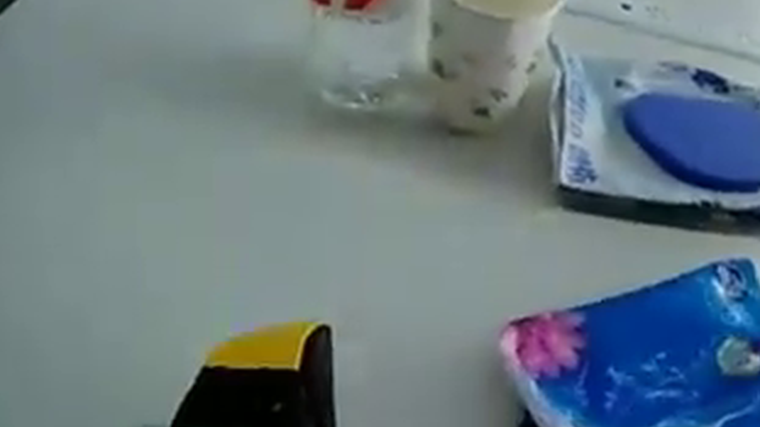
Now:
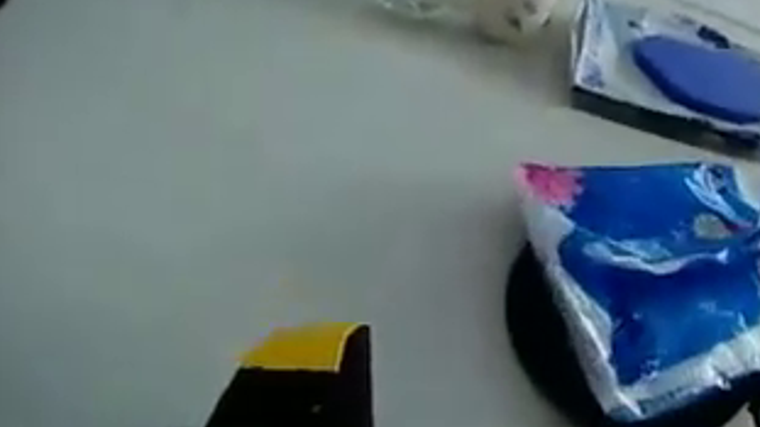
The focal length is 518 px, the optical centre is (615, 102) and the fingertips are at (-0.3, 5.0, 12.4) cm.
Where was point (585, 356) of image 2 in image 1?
out of view
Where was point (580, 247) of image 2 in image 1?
out of view
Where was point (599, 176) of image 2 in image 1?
[602, 314]
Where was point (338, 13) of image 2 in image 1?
[280, 118]
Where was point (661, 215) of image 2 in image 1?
[677, 348]
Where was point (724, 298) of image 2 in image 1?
out of view
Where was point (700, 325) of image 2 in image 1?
out of view
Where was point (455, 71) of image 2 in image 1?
[420, 177]
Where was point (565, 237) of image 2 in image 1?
out of view
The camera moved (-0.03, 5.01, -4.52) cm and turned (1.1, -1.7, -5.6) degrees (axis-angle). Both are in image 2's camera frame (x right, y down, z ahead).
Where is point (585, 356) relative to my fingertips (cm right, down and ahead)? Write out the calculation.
Same point in image 1: out of view, so can't triangulate
Estimated depth ≈ 15.2 cm
Right of the camera ≈ -1.0 cm
Down from the camera ≈ 8.2 cm
From the fingertips = (right, down, depth) - fingertips = (-1.0, 8.2, 15.2) - (-0.3, 5.0, 12.4) = (-0.7, 3.2, 2.8) cm
Would closing now pinch that exact spot? no
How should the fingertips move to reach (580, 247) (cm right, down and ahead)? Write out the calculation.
Same point in image 1: out of view, so can't triangulate
Estimated depth ≈ 17.5 cm
Right of the camera ≈ -1.2 cm
Down from the camera ≈ 5.1 cm
From the fingertips = (right, down, depth) - fingertips = (-1.2, 5.1, 17.5) - (-0.3, 5.0, 12.4) = (-0.9, 0.1, 5.1) cm
Would closing now pinch that exact spot? no
